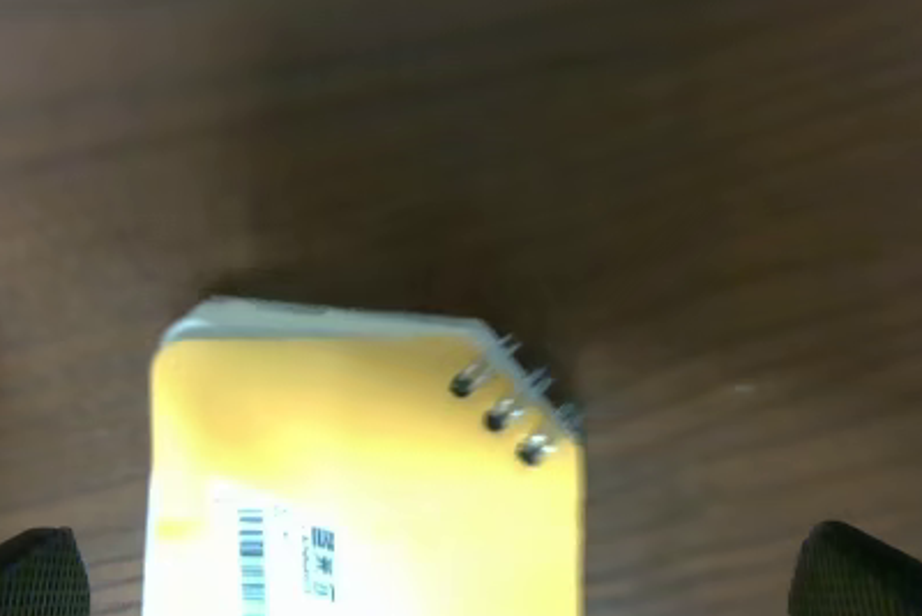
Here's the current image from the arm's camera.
(1) Operator question: is the yellow spiral-bound notepad near [365, 547] to the gripper's left in this view?
Solution: yes
(2) In the direction the fingers point, how far is the yellow spiral-bound notepad near [365, 547] ahead of the jaws?
Solution: 3.0 cm
